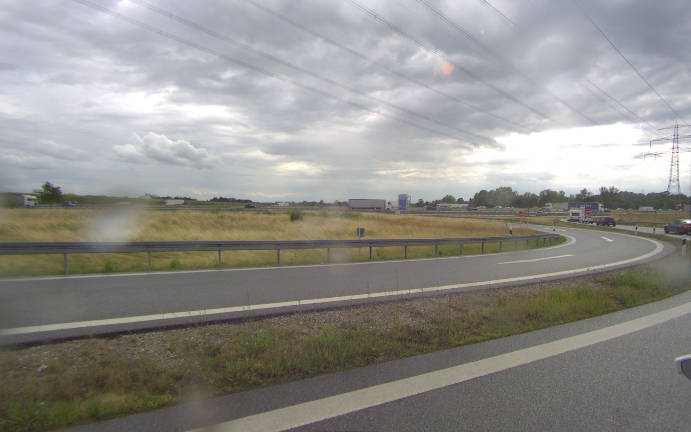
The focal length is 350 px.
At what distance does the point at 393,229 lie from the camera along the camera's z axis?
31.4 metres

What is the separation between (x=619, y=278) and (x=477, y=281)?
4.05m

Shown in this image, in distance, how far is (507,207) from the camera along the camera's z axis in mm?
53753

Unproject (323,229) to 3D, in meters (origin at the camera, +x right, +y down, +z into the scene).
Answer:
(-1.94, 0.83, 27.60)

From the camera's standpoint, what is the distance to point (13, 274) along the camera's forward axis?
29.2ft

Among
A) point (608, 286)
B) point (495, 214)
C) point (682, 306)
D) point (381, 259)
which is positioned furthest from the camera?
point (495, 214)

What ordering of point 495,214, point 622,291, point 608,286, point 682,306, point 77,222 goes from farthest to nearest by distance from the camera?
point 495,214 > point 77,222 > point 608,286 > point 622,291 > point 682,306

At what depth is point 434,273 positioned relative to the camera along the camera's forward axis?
9453mm

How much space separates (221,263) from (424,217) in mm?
43508

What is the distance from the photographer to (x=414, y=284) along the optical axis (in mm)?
7768

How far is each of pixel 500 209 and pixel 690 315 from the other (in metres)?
50.8

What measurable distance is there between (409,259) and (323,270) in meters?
4.40

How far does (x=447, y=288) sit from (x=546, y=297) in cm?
205

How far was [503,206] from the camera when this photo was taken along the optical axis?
176 ft

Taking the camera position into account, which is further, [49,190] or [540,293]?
[49,190]

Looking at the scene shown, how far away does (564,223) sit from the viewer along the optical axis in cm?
5315

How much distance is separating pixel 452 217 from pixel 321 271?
46.3 m

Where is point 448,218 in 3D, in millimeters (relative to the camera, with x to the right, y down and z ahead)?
(14292, 7, 50611)

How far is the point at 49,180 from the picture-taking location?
232 feet

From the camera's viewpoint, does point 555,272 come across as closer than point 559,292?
No

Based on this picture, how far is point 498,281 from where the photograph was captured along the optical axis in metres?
8.39

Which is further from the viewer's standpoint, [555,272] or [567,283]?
[555,272]

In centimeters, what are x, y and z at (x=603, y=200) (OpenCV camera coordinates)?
(3635, -246, 5057)
